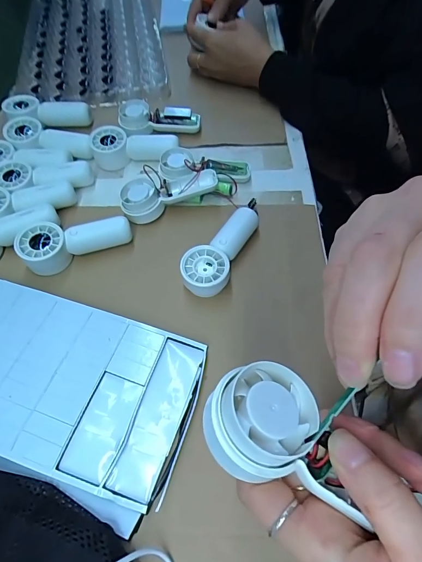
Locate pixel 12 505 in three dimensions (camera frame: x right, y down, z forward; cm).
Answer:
(-13.4, 15.2, 22.5)

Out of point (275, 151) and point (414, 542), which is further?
point (275, 151)

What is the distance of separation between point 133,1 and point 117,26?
9.8 cm

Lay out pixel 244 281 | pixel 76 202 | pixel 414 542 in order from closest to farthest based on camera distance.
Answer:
pixel 414 542
pixel 244 281
pixel 76 202

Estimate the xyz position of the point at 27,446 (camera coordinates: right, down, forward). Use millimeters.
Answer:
(-137, 124, 248)

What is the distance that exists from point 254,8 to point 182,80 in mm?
231

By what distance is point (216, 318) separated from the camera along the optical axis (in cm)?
32.3

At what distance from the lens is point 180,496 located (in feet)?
0.824

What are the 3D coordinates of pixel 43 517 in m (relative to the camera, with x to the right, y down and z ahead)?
(-0.112, 0.158, 0.222)

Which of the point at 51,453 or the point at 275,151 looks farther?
the point at 275,151

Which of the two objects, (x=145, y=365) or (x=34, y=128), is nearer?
(x=145, y=365)

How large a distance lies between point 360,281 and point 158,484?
0.720 ft

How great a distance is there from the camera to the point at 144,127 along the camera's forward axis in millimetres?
452

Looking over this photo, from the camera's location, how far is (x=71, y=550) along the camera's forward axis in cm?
20.7

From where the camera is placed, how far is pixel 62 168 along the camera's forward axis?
1.311ft

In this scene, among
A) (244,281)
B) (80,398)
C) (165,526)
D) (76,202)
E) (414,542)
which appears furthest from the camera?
(76,202)

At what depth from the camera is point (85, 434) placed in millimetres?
256

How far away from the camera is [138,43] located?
566 mm

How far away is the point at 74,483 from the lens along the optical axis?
24.1cm

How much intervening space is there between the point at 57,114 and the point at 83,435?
41.7cm

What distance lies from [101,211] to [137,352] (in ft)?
0.651

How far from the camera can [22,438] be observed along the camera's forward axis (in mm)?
251

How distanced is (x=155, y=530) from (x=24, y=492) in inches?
3.80
